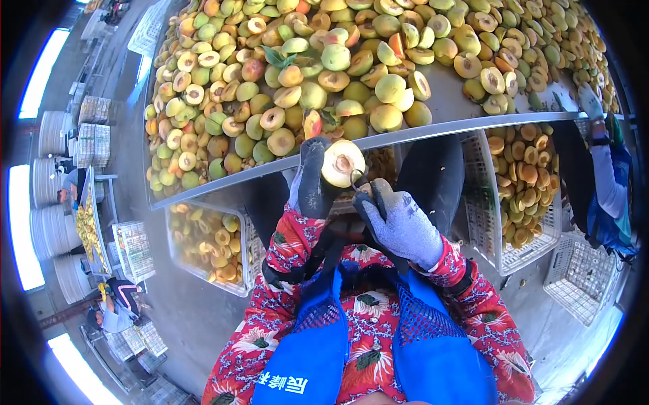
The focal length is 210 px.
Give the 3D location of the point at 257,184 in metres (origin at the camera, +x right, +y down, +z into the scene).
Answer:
(-0.178, -0.026, 0.505)

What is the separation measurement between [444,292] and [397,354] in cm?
14.7

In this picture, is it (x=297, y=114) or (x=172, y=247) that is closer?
(x=297, y=114)

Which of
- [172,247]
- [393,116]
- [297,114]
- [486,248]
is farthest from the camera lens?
[172,247]

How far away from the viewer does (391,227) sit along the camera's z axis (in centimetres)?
24.7

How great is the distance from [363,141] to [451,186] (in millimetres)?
224

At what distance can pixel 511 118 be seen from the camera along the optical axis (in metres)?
0.287

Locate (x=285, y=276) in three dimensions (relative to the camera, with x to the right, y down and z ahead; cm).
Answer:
(-6.8, 13.1, 31.0)

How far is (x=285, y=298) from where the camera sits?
31.8 cm

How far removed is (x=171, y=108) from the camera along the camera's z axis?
15.96 inches

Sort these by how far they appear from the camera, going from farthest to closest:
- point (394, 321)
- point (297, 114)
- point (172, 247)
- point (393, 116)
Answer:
point (172, 247) > point (297, 114) > point (393, 116) > point (394, 321)

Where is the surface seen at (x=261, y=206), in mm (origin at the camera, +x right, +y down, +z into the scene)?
(-165, 31, 503)

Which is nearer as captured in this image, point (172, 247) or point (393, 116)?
point (393, 116)

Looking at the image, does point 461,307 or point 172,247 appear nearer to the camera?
point 461,307

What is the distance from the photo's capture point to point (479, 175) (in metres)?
0.541

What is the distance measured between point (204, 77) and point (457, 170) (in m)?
0.685

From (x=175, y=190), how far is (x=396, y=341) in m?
0.691

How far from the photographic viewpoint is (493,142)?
47.2cm

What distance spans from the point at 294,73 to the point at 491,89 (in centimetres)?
42.5

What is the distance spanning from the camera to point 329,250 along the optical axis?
1.567 feet

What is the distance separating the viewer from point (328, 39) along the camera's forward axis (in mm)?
343

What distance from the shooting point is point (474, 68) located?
1.005ft

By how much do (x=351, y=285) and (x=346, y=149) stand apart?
25.9 cm
